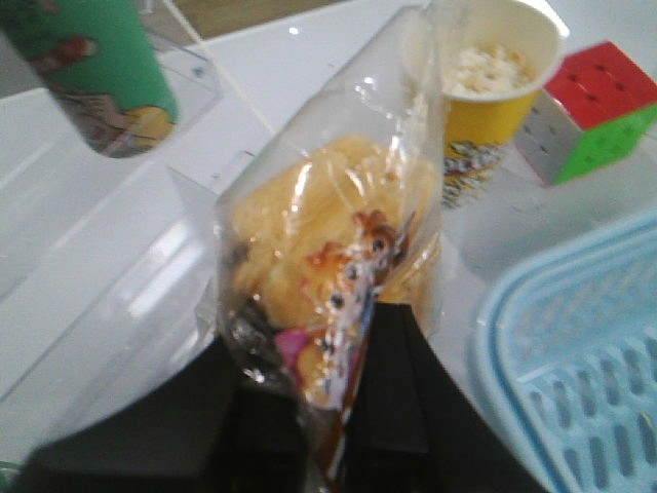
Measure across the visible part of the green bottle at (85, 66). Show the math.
Physical span ≈ 6.2 cm
Opposite edges: (53, 92), (141, 24)
Span in the image = √((141 - 53)² + (92 - 24)²) = 111 px
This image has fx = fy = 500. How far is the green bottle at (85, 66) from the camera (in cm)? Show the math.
Distance from the camera = focal length × physical span / span in the image = 500 × 6.2 / 111 = 27.9 cm
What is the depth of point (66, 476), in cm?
6.0
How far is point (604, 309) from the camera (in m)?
0.358
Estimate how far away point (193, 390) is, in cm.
8.2
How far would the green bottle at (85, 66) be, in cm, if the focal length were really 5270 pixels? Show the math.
Distance from the camera = focal length × physical span / span in the image = 5270 × 6.2 / 111 = 294.4 cm
